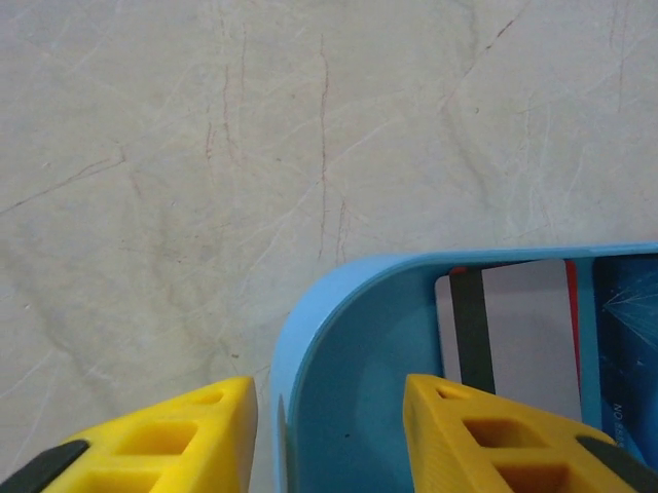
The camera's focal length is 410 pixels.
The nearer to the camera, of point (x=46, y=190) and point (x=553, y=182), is point (x=46, y=190).
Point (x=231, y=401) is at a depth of 78 mm.
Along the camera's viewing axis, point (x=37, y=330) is 109 mm out.
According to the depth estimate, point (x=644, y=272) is 137 mm from the camera.
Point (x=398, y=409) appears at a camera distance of 133 mm.
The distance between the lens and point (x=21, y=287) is 109 mm.
